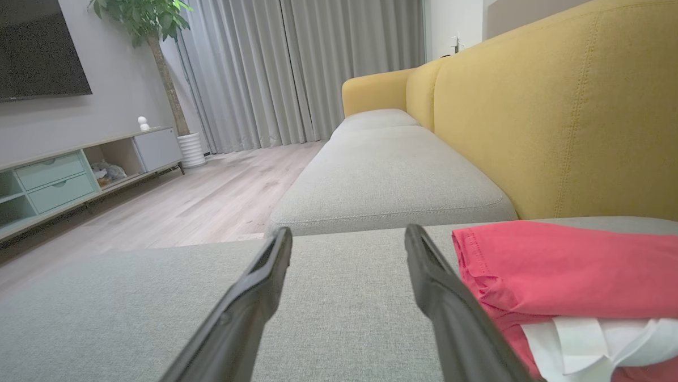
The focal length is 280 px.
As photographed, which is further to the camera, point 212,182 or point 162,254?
point 212,182

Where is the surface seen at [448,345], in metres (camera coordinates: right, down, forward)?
(0.028, 0.039, 0.067)

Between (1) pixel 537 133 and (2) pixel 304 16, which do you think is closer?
(1) pixel 537 133

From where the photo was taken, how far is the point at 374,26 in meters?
3.32

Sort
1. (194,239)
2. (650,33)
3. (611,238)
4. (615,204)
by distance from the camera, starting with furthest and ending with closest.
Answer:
(194,239) → (615,204) → (650,33) → (611,238)

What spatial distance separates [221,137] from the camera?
3.91 m

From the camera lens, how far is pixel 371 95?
271.6 centimetres

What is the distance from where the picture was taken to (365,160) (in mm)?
873

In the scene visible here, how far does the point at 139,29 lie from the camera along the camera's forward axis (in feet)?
9.26

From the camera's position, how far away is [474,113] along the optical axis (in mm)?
872

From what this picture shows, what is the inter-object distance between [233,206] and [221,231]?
0.36m

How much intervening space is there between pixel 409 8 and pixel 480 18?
196.5cm

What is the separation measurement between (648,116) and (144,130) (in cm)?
313.0

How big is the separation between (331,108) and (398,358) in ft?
11.98

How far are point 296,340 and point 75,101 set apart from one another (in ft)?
9.95

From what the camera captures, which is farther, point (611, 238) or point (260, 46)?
point (260, 46)

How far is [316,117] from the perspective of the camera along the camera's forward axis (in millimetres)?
3712

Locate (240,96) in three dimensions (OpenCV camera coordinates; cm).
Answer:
(-126.0, -121.0, 371.8)

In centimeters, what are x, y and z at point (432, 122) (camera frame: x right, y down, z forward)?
(51.6, -37.7, 157.0)

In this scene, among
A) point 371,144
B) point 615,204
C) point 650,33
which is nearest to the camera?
point 650,33

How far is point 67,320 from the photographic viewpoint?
32.0 centimetres

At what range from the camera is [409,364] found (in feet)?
0.66

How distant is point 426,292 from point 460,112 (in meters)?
1.08
